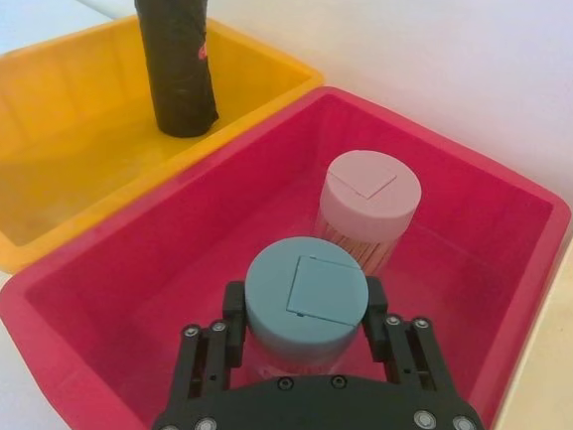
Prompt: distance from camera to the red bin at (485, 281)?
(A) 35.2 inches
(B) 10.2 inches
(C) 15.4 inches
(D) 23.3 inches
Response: (B)

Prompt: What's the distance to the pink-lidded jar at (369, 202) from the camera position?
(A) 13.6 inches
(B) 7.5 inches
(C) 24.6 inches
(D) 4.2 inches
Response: (B)

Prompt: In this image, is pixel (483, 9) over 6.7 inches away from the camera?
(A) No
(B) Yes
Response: (B)

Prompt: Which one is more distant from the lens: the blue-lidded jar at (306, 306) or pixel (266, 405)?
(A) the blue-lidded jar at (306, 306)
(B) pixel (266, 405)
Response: (A)

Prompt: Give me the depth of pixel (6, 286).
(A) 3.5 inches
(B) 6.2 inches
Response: (B)

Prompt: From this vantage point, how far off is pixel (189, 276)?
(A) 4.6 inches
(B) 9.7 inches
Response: (B)

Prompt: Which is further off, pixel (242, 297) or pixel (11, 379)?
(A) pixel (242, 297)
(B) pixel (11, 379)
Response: (B)

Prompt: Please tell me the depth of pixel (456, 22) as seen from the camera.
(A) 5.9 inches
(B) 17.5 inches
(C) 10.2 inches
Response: (C)

